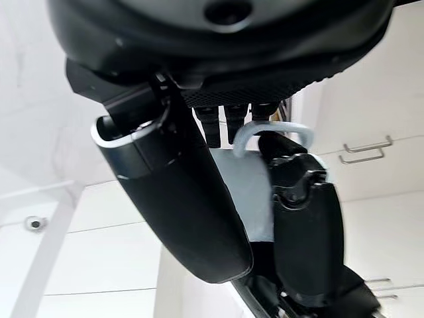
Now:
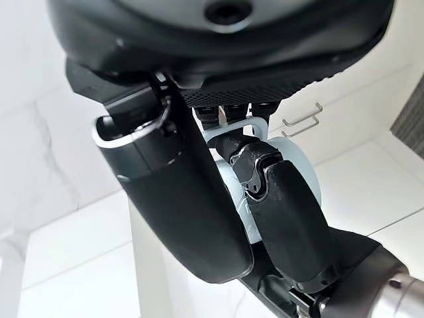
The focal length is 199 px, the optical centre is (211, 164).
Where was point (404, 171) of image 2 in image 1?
out of view
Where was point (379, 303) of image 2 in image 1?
out of view
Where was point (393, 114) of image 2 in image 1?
out of view
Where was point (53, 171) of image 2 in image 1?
hidden
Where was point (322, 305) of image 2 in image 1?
out of view
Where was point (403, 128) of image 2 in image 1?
out of view
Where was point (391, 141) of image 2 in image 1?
out of view
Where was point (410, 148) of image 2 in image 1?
out of view
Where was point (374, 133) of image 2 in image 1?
out of view
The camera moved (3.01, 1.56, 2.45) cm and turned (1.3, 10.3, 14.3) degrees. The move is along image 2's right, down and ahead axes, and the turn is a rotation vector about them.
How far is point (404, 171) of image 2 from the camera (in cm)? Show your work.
Match in image 1: out of view, so can't triangulate
Depth: about 84.7 cm
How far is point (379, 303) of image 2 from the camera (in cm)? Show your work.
Match in image 1: out of view, so can't triangulate
Depth: about 10.0 cm
